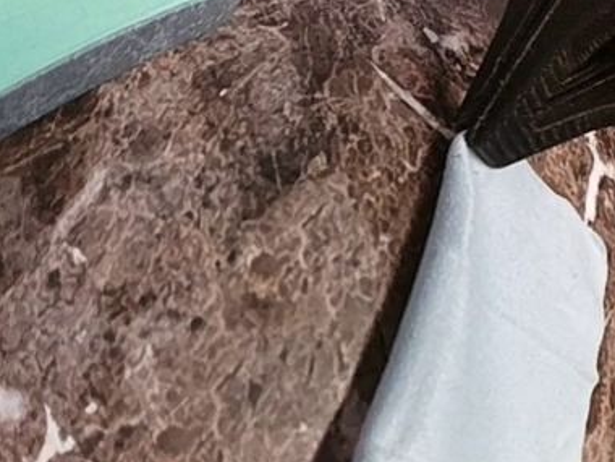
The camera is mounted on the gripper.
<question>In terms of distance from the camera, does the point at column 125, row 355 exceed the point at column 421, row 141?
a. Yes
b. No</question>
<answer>b.</answer>
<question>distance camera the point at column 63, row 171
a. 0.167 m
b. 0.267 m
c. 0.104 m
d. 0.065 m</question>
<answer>c.</answer>
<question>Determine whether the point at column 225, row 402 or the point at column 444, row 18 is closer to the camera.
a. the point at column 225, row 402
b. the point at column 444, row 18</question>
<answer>a.</answer>
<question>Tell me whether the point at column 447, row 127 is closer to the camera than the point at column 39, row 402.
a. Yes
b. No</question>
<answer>b.</answer>
